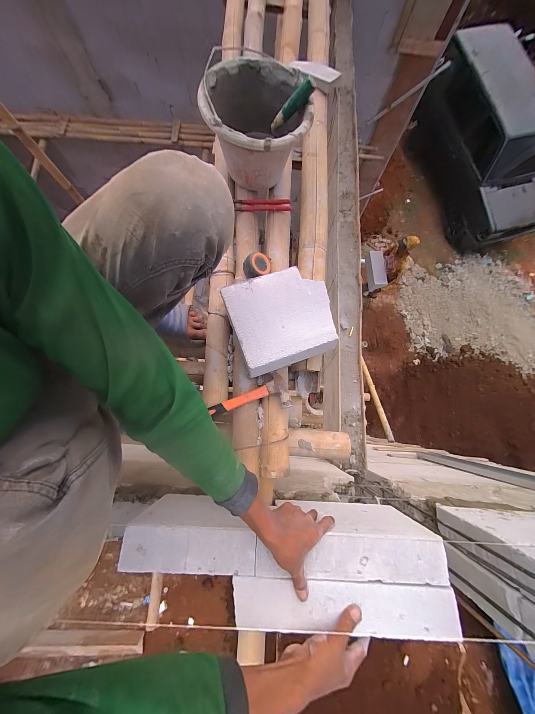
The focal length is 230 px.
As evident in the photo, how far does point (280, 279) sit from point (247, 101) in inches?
18.78

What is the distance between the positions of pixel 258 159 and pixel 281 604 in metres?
0.897

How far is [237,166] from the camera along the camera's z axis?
1.904ft

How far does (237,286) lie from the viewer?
0.515 m

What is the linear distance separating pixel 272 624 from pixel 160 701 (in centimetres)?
21.7

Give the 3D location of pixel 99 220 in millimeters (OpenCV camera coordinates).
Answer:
(-184, -150, 256)

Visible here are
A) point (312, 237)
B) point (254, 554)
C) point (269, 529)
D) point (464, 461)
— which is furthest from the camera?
point (464, 461)

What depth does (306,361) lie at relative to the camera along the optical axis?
560mm

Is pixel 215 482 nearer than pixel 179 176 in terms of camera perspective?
No

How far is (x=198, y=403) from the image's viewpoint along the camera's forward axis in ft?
1.039

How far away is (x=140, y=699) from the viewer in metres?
0.238

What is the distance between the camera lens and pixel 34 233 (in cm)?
16.3

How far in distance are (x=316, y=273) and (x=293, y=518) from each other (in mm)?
546

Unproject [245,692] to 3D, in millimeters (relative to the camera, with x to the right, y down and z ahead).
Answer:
(-28, 424, 294)

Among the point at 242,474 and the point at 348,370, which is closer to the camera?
the point at 242,474

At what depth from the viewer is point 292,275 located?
0.528m

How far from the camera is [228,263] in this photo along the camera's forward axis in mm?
626

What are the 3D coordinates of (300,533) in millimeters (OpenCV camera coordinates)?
(56, 295, 390)

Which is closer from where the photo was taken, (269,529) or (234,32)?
(269,529)

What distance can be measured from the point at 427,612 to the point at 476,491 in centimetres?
58.6

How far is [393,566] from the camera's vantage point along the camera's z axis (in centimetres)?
42.7

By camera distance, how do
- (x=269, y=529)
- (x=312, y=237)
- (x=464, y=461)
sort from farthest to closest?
(x=464, y=461)
(x=312, y=237)
(x=269, y=529)

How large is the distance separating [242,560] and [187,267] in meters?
0.500
